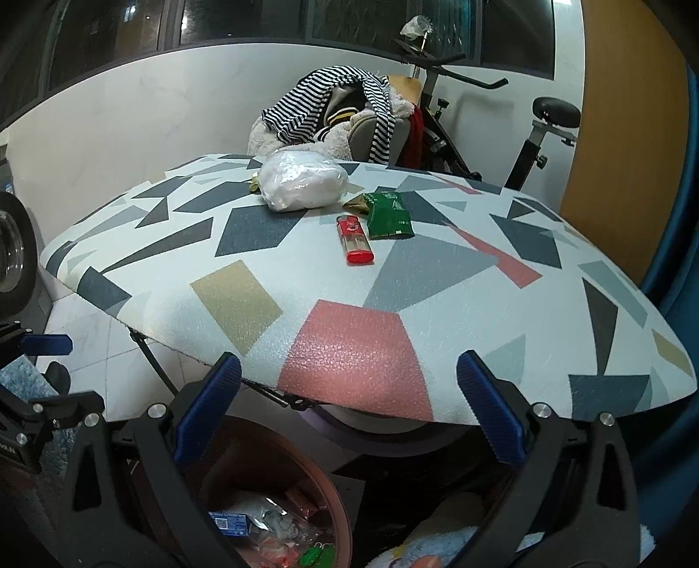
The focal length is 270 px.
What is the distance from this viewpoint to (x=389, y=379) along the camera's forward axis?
138 mm

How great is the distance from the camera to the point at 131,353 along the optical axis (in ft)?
2.140

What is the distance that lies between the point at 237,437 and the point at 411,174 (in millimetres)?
560

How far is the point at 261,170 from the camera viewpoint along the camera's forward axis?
1.073 feet

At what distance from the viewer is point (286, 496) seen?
316mm

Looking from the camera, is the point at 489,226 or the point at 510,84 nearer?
the point at 489,226

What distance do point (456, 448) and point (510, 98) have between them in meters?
1.412

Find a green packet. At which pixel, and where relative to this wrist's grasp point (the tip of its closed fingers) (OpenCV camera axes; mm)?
(388, 214), offset (38, -102, 138)

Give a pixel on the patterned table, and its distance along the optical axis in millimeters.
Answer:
[350, 350], 151 millimeters

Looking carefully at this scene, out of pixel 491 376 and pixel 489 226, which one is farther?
pixel 489 226

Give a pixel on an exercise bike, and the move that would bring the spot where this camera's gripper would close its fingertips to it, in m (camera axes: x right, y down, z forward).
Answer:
(538, 131), offset (0.680, -0.571, 0.555)

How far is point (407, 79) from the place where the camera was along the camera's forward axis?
0.896 meters

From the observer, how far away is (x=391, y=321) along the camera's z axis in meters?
0.170

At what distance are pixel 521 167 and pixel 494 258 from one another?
2.759 ft

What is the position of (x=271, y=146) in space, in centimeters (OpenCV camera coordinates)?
(-30.4, -51.7, 92.3)

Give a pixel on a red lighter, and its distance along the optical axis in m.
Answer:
[355,239], 0.242 m

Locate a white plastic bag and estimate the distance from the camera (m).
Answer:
(304, 184), 0.283 m

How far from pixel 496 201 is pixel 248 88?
1.143 metres

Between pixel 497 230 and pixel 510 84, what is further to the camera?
pixel 510 84

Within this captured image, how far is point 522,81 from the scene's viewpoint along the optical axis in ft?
2.640

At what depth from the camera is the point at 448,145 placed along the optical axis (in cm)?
104.9

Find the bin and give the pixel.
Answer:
(337, 498)

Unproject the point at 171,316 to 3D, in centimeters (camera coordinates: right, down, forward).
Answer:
(-12.9, 2.6, 16.2)
